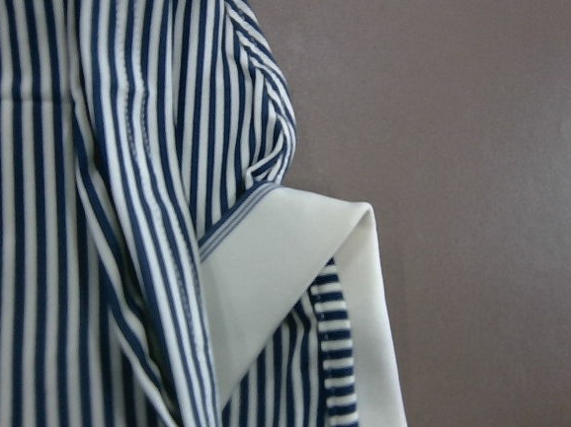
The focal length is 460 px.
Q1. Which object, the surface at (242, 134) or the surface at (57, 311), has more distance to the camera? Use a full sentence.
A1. Of the surface at (242, 134) and the surface at (57, 311), the camera is farther from the surface at (242, 134).

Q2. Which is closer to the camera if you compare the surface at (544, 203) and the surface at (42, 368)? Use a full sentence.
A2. Checking the surface at (544, 203) against the surface at (42, 368), the one with less depth is the surface at (42, 368).

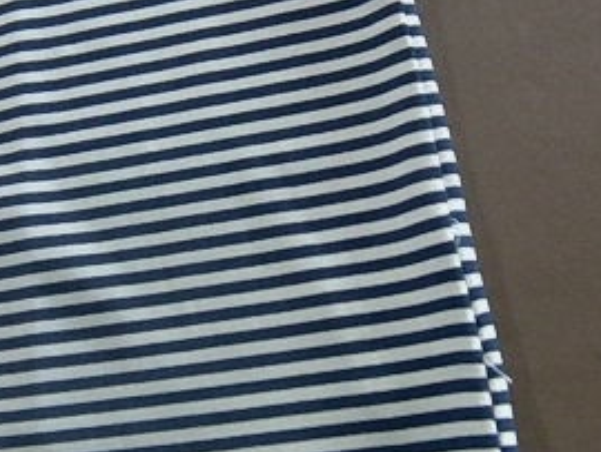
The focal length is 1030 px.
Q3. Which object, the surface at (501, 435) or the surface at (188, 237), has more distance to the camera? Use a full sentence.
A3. Of the surface at (501, 435) and the surface at (188, 237), the camera is farther from the surface at (188, 237).

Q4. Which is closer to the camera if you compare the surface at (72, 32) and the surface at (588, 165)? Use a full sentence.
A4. Checking the surface at (72, 32) against the surface at (588, 165), the one with less depth is the surface at (588, 165).

